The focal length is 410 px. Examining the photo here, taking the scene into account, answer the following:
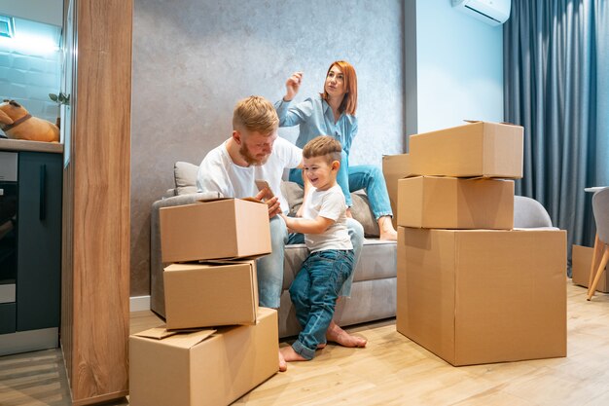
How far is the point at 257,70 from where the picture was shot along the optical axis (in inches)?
101

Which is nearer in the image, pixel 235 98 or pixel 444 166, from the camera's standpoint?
pixel 444 166

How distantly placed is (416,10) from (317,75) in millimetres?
1118

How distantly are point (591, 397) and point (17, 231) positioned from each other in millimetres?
1875

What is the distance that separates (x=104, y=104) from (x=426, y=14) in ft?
9.88

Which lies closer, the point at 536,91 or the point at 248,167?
the point at 248,167

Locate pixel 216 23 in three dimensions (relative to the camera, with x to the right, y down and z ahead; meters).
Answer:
(-0.51, -1.04, 2.40)

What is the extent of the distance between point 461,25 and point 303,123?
2.18 meters

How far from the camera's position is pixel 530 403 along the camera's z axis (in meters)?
1.11

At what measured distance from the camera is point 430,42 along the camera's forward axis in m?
3.38

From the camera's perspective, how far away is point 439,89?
135 inches

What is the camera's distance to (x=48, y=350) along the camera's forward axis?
4.99 ft

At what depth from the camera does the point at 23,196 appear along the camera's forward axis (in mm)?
1466

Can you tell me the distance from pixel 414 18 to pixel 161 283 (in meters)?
2.74

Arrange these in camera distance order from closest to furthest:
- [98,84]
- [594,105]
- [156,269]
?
[98,84]
[156,269]
[594,105]

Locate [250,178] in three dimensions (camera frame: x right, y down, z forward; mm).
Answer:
(-199, -90, 1528)

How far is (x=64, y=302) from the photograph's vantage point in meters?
1.36

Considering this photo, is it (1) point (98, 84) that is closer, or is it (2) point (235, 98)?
(1) point (98, 84)

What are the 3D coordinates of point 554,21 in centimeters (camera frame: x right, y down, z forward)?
(209, -152, 348)

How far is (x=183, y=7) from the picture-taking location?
2299 millimetres

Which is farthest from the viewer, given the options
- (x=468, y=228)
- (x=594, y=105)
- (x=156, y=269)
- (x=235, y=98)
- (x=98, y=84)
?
(x=594, y=105)

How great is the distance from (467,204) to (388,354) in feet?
1.99

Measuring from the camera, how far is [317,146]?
5.21 feet
